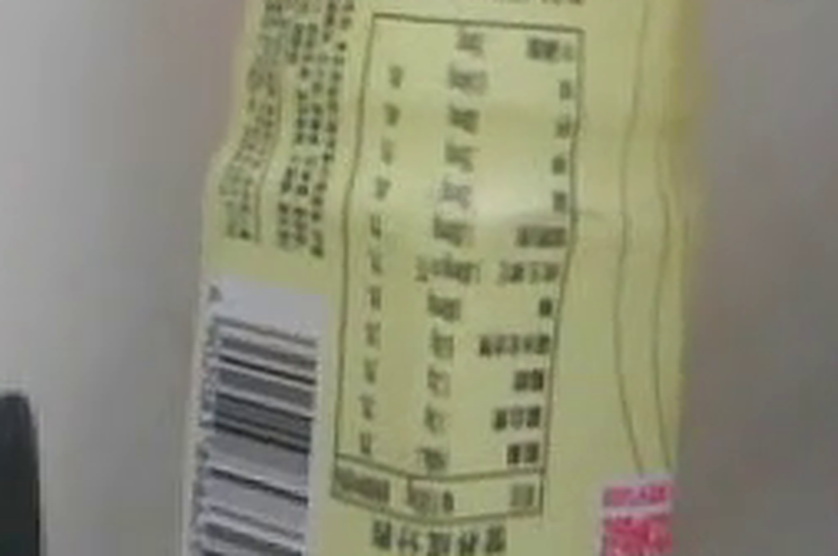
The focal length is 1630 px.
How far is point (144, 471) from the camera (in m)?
0.248
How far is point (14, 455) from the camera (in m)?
0.111
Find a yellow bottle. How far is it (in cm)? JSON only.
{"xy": [455, 200], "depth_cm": 17.6}
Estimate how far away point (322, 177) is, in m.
0.181
